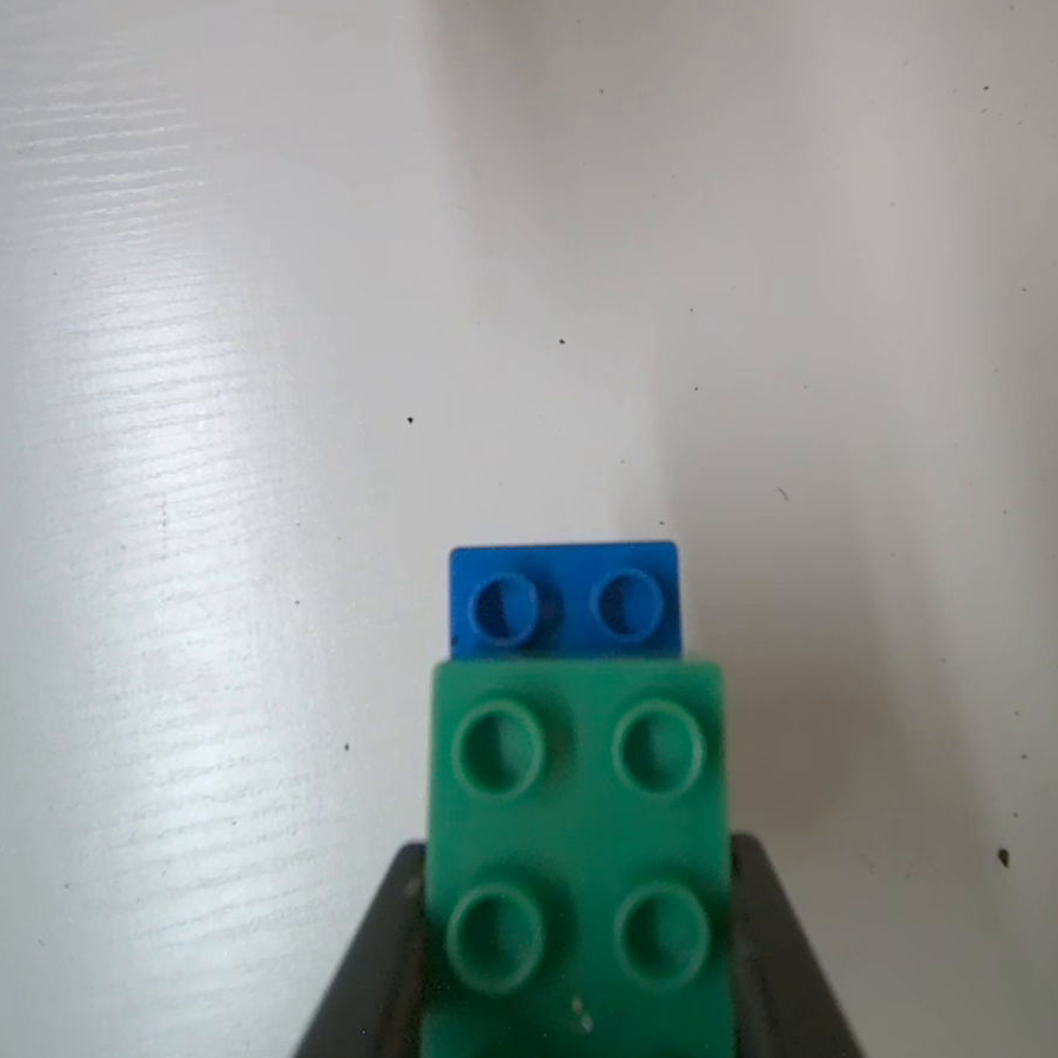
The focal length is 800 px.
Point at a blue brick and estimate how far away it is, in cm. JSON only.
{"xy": [534, 597], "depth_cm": 9.3}
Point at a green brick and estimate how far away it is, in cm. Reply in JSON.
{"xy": [582, 1018], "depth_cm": 7.6}
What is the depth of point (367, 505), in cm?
20.5
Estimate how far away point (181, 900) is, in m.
0.193
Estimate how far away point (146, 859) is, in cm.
19.4
